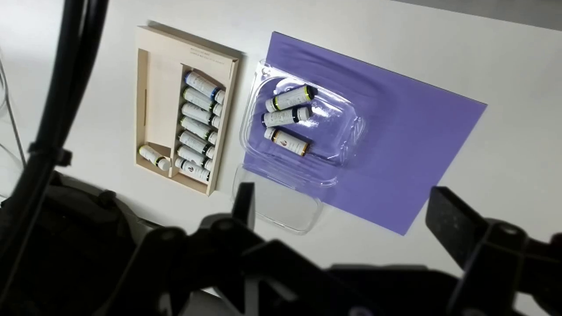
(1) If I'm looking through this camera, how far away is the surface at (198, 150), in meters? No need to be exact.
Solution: 0.61 m
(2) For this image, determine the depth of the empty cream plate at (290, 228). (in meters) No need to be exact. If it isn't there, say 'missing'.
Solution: missing
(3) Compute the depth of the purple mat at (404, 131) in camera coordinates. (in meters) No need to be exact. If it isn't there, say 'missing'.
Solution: 0.50 m
